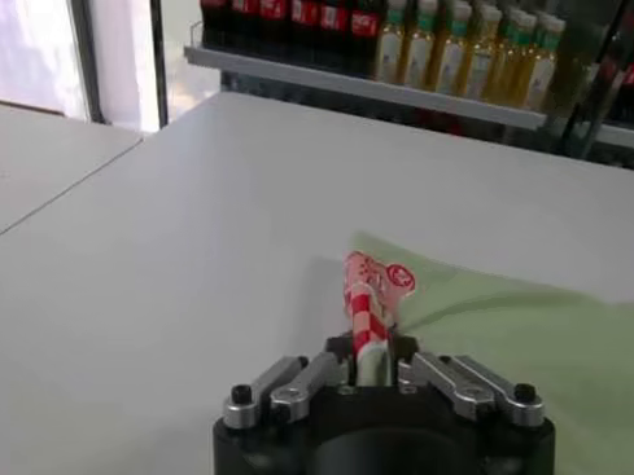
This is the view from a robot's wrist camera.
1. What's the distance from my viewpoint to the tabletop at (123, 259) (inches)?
about 10.9 inches
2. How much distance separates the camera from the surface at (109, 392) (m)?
about 0.201 meters
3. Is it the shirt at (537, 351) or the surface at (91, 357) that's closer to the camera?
the surface at (91, 357)
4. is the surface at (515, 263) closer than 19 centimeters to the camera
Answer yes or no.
no
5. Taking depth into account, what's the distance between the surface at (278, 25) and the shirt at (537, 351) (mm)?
about 973 millimeters
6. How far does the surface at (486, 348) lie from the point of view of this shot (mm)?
about 259 millimeters
